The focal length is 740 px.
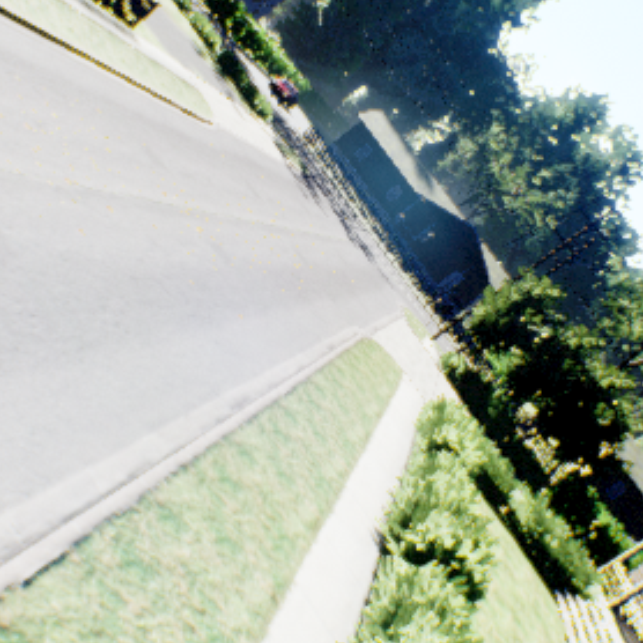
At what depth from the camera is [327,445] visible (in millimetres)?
13897

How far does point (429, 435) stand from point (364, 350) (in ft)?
12.0

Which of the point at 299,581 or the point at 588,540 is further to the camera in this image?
the point at 588,540

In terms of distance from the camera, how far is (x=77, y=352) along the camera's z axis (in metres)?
8.57

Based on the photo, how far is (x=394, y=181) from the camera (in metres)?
70.3

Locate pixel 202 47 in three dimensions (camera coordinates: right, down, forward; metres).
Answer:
(-6.21, -14.39, 37.56)

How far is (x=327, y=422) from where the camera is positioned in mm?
14796

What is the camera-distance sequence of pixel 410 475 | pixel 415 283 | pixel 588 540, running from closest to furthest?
pixel 410 475 < pixel 588 540 < pixel 415 283

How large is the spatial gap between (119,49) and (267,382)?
1152cm

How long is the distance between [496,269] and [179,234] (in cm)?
6150

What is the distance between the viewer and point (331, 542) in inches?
443

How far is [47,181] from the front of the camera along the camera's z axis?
35.1 ft

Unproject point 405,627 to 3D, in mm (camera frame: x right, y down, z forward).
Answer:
(1121, 4001, 10166)

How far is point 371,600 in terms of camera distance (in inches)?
426

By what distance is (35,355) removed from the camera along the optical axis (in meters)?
7.83

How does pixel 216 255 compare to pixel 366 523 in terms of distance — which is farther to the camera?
pixel 216 255

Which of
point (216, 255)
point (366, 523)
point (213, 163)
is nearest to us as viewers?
point (366, 523)

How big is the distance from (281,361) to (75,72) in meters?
7.50

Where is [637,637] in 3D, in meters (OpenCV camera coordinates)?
(11.19, 11.04, 27.14)

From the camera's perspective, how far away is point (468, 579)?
1269 cm

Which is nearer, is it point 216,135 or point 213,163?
point 213,163

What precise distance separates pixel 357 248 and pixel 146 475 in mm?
32238

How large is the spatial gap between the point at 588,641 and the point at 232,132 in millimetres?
21230
